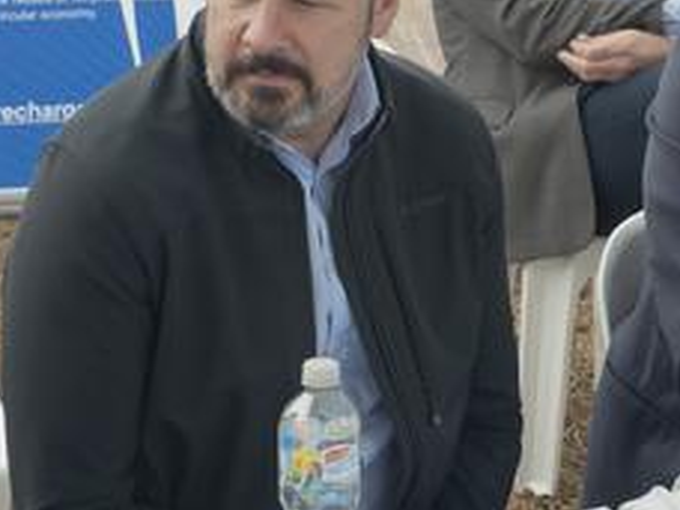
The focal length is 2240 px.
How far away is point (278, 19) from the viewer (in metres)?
2.52

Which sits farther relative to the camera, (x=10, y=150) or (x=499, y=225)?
(x=10, y=150)

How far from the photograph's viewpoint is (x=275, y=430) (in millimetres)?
2610

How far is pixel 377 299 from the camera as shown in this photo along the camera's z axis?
8.63ft

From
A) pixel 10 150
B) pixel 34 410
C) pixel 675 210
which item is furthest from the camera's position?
pixel 10 150

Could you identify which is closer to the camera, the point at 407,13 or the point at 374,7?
the point at 374,7

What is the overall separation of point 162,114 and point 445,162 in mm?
391

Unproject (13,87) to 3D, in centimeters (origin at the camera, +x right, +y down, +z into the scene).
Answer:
(-91, -47, 623)

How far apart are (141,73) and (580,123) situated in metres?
1.96

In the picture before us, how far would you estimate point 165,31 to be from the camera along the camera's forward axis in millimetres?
6255

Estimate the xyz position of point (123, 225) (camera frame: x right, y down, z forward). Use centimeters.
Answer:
(-24, -3, 249)

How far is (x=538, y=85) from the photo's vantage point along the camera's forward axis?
4.58 metres

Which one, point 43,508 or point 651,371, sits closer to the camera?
point 43,508

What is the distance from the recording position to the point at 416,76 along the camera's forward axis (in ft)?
9.19

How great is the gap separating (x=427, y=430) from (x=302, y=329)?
0.73 feet

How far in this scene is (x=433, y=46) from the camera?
7.17 meters

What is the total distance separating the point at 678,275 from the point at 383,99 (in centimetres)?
53

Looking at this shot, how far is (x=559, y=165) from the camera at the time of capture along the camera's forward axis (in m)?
4.42

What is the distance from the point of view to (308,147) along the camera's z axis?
264 cm

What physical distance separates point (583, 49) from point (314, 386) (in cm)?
234

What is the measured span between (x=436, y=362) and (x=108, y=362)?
43cm

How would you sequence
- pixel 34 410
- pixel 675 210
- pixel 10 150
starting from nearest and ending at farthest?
pixel 34 410 → pixel 675 210 → pixel 10 150

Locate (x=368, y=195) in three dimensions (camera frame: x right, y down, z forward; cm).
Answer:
(3, -7, 264)
